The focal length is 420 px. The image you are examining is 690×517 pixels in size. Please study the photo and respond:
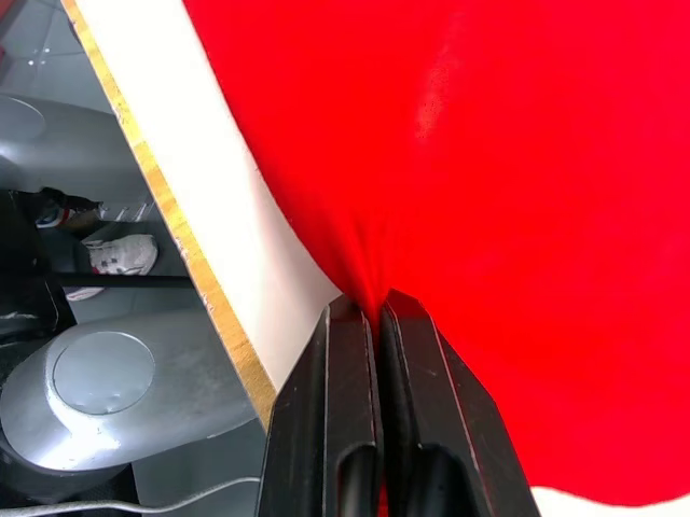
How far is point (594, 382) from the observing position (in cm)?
10.5

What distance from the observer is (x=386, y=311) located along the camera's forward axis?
77 mm

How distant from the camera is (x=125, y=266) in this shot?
0.844 metres

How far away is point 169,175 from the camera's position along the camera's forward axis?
135 millimetres

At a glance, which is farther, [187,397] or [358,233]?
[187,397]

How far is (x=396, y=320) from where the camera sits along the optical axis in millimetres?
73

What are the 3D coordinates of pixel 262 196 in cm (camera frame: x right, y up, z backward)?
(-2.3, 1.6, -11.8)

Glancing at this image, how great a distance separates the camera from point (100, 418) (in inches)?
9.94

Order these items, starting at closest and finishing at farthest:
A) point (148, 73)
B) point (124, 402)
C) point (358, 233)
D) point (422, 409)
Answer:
point (422, 409) → point (358, 233) → point (148, 73) → point (124, 402)

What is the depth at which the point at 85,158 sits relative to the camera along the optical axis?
37.7cm

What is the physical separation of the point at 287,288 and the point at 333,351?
43mm

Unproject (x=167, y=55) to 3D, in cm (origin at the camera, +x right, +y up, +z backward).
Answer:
(-6.4, 7.2, -15.0)

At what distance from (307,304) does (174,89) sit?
0.305 ft

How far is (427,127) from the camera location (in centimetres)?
12.0

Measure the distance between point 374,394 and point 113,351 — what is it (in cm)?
26.5

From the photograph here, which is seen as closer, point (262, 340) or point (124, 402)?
point (262, 340)

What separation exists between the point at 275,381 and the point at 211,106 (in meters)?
0.088

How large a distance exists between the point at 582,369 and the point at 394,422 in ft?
0.221

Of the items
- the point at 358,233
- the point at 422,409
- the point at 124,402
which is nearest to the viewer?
the point at 422,409

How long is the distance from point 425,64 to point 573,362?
0.307 ft

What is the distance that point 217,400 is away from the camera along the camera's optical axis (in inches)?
11.85

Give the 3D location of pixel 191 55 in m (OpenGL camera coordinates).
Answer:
(-0.053, 0.069, -0.145)

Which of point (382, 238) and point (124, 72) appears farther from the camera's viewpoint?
point (124, 72)
